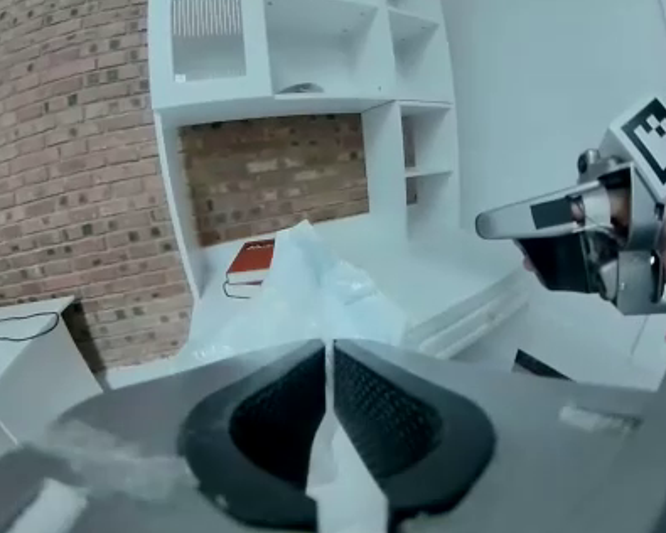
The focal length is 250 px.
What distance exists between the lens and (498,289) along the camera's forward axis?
0.627 metres

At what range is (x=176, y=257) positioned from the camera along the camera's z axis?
860 mm

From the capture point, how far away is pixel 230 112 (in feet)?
2.007

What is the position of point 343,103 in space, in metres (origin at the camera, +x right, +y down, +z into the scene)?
(0.038, -0.515, 0.702)

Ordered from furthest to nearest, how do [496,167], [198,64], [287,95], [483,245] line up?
[496,167], [483,245], [287,95], [198,64]

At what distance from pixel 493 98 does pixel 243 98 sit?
41.01 inches

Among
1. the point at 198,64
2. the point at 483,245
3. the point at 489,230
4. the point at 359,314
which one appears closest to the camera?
the point at 359,314

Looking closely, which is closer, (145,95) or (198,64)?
(198,64)

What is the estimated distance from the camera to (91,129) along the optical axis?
0.564m

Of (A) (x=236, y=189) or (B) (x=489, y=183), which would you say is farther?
(B) (x=489, y=183)

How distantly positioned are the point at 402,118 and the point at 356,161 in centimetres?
31.4

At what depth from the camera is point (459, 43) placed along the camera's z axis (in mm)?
834

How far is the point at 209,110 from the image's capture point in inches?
21.49

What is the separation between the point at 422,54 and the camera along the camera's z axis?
0.754m

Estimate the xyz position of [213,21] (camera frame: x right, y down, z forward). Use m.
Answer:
(-0.291, -0.576, 0.393)

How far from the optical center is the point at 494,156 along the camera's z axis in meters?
0.967

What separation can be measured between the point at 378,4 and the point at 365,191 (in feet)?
2.416

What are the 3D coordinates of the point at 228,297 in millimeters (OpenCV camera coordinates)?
(-280, 91, 668)

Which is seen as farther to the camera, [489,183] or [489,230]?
[489,183]

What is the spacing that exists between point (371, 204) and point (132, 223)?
920mm

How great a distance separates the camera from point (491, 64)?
30.67 inches

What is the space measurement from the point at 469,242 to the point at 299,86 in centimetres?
78.2

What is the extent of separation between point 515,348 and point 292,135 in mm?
1211
